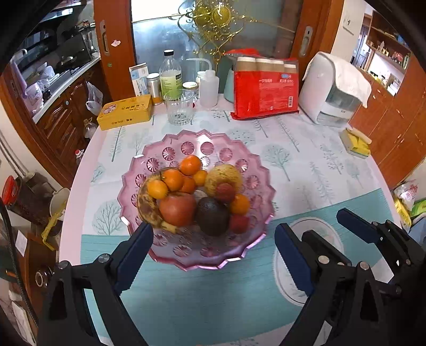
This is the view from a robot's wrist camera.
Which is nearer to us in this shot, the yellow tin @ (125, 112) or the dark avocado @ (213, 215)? The dark avocado.
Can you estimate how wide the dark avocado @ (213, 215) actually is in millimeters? Maybe 57 mm.
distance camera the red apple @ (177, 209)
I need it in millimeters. I'd estimate 259 mm.
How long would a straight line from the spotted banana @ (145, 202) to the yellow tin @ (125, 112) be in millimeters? Estimated: 341 mm.
